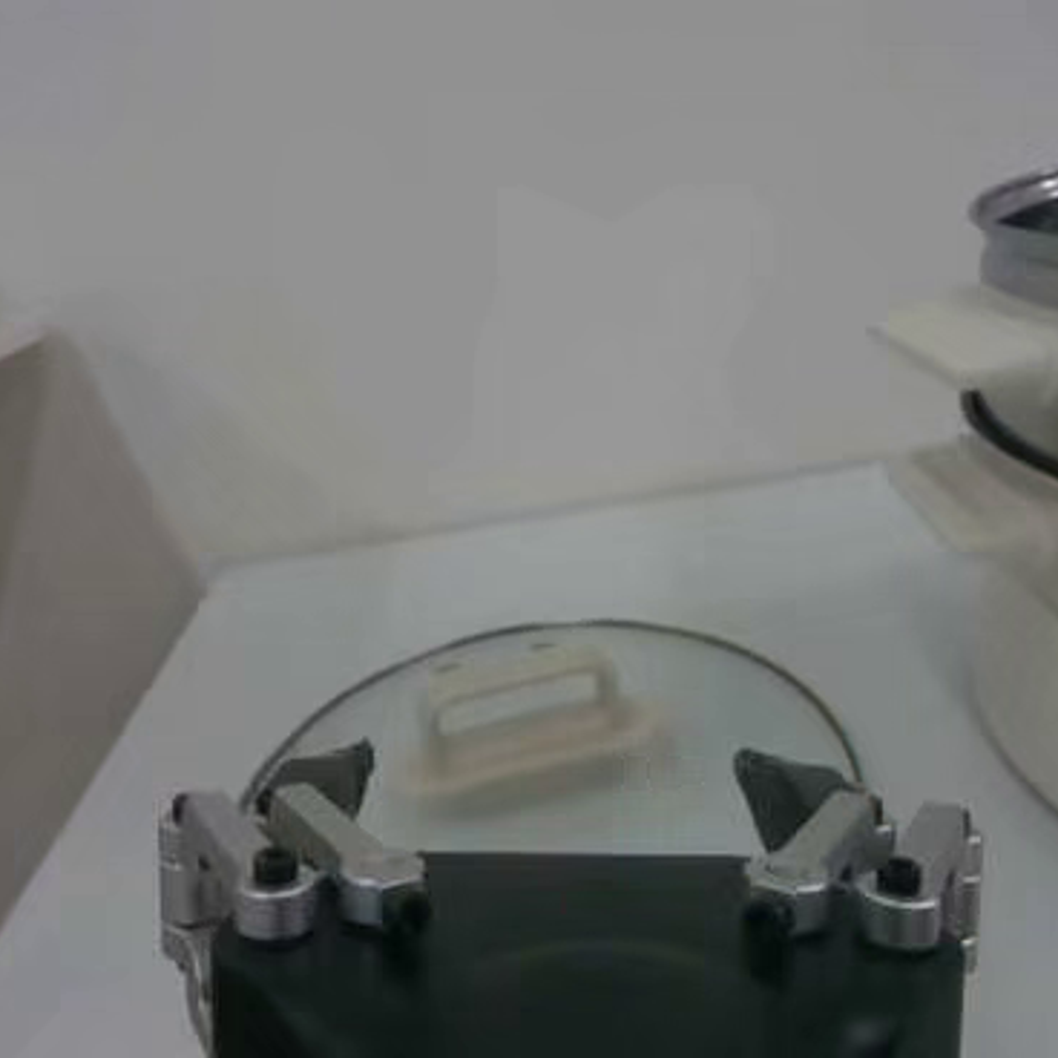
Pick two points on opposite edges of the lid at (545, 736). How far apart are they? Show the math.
True size: about 27.1 cm
Edges: (298, 732), (844, 741)
Size in the image = sqrt((844 - 298)^2 + (741 - 732)^2) = 546 px
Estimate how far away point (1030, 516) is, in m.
0.307
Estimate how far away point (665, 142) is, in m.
0.587
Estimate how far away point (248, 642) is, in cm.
59.5
